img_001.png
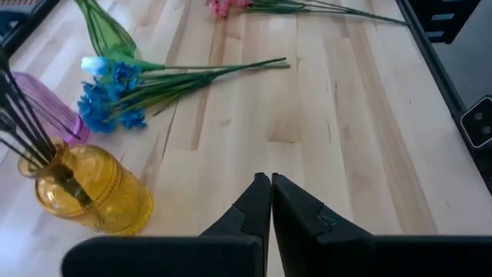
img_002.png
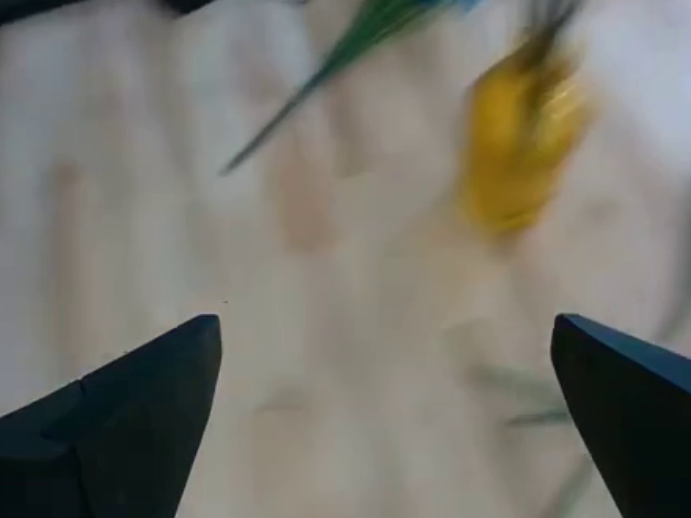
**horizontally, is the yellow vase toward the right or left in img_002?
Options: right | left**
right

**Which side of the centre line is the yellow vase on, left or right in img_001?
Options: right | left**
left

